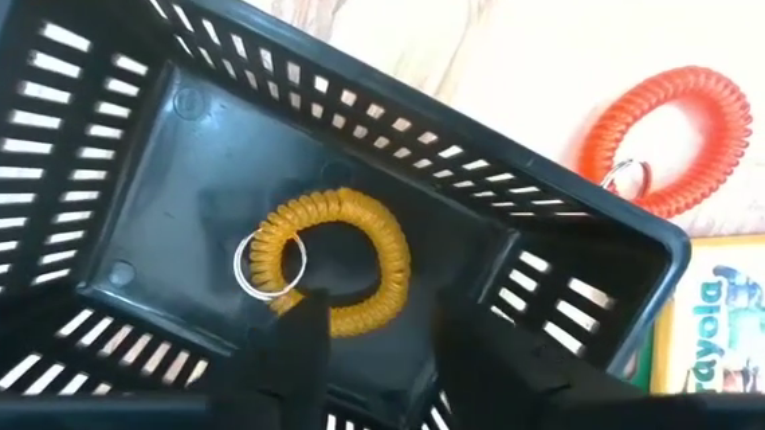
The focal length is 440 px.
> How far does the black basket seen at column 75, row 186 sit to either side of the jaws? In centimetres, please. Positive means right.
-9.0
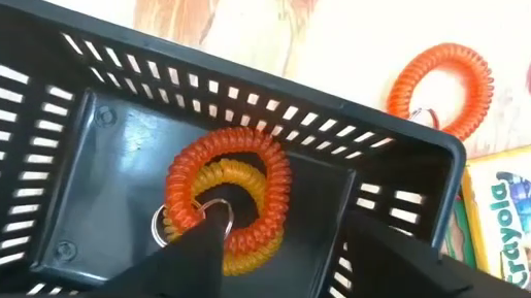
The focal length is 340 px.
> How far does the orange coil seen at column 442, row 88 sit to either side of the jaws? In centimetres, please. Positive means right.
8.0
